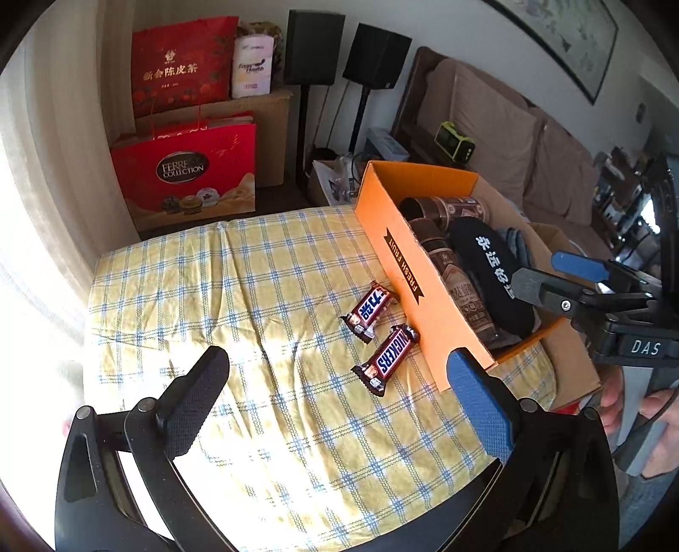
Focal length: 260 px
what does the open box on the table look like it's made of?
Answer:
It looks like cardboard.
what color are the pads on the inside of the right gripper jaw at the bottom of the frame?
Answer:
blue
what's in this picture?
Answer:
A table with a checked cloth holds two wrapped candy bars and an open box of items, with black gripper jaws in front and a sofa, speakers and red gift bags behind.
What's the distance from my viewpoint to the sofa located at (501, 123)? A rough figure will do.
Answer:
0.77 metres.
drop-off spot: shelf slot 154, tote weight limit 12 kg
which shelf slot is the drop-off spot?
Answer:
slot 154
